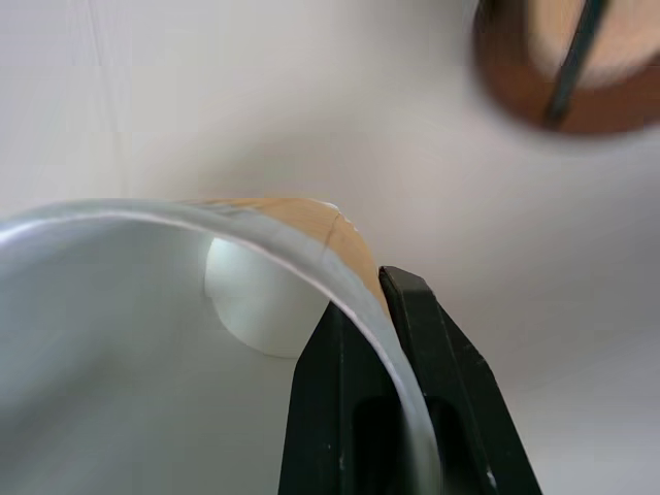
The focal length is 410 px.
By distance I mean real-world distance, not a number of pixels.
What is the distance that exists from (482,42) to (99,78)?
27.9 cm

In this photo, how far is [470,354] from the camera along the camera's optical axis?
6.5cm

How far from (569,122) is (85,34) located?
0.353 m

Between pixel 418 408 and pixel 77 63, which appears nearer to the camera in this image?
pixel 418 408

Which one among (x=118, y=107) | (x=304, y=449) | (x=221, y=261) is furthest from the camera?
(x=118, y=107)

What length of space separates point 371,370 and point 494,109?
7.19 inches

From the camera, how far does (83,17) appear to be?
0.322 meters

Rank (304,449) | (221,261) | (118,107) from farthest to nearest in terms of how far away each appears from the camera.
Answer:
(118,107), (221,261), (304,449)

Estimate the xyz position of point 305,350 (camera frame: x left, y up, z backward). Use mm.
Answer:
(4, -17, -66)

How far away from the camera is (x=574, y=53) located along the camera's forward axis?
134mm

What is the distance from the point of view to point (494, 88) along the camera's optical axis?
0.651 ft

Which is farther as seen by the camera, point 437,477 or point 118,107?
point 118,107

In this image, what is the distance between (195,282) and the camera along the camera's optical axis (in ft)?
0.450

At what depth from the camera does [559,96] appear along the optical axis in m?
0.162

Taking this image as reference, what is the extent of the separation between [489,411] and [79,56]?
0.388 meters

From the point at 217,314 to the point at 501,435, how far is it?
11.1cm

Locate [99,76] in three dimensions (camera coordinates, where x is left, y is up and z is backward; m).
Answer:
(0.179, 0.132, -0.311)

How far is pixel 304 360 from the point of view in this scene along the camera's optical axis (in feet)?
0.212

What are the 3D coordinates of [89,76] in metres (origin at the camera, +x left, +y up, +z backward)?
(0.190, 0.134, -0.315)

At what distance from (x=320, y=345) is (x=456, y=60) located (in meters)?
0.194

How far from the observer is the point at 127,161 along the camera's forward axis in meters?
0.295

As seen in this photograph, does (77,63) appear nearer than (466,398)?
No

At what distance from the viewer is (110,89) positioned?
12.01 inches
